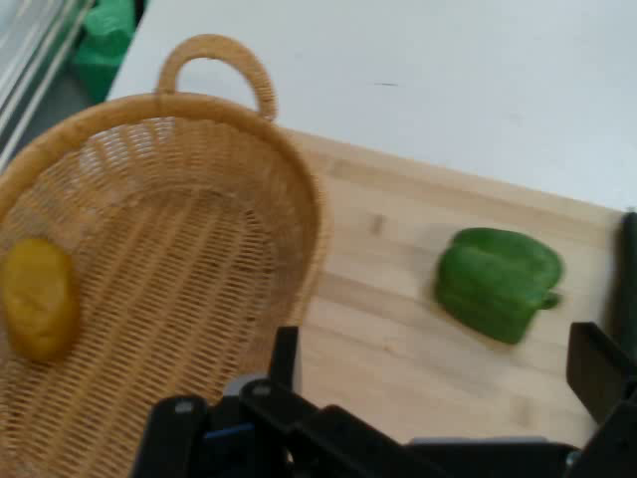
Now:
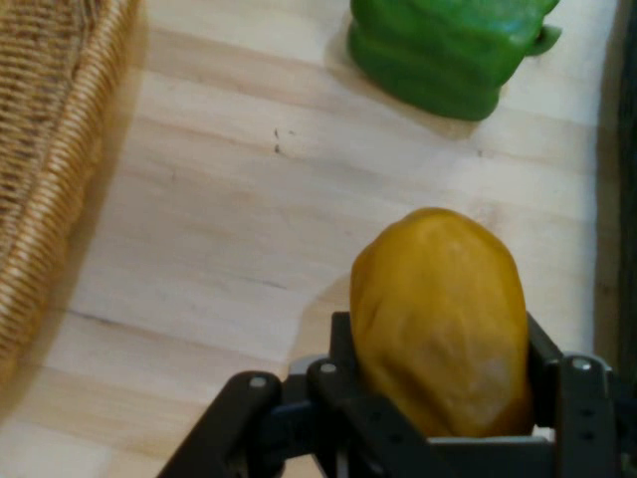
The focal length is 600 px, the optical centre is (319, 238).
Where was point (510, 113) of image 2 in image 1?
[537, 340]
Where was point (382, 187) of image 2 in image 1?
[452, 380]
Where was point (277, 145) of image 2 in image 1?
[386, 346]
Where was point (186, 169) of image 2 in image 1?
[330, 356]
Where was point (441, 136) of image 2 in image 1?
[491, 351]
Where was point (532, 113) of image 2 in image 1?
[552, 341]
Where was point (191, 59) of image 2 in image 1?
[338, 289]
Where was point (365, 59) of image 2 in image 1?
[444, 300]
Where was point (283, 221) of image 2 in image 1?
[387, 395]
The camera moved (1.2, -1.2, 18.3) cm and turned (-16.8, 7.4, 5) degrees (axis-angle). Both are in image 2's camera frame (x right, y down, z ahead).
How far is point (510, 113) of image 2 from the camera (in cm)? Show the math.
In image 1: (537, 340)
Lens distortion: small
Corrected for the turn = (537, 340) rotated by (16.8, -7.4, -5) degrees = (452, 147)
Disparity in x = 452 − 510 = -58 px
Pixels from centre = 452 − 319 = 133 px
Depth = (focal length × move right − pixels from centre × move ahead) ÷ disparity = (600 × 1.2 − 133 × 18.3) ÷ (-58) = (720 − 2433.9) ÷ (-58) = -1713.9 ÷ (-58) = 29.6 cm
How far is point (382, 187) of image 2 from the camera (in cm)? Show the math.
In image 1: (452, 380)
Lens distortion: small
Corrected for the turn = (452, 380) rotated by (16.8, -7.4, -5) degrees = (374, 192)
Disparity in x = 374 − 382 = -8 px, too small to triangulate
Depth ≈ 27.9 cm
